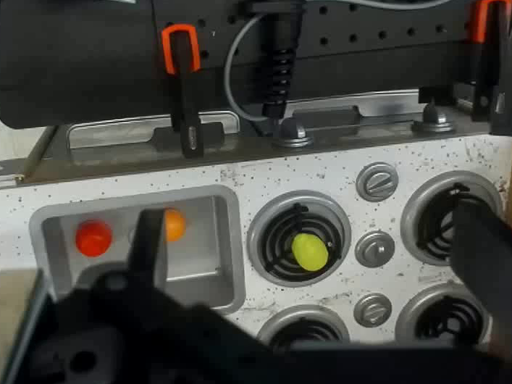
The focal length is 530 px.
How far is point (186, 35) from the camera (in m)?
0.417
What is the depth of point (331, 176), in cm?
66.7
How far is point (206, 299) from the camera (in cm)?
71.4
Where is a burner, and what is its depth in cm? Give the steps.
Pixel: (303, 211)
Edges: (251, 262), (345, 215)
Span in pixels = √((345 - 251)² + (262 - 215)²) = 105 px
True span ≈ 13.4 cm
Distance = focal length · true span / span in pixels = 530 · 13.4 / 105 = 67.6 cm
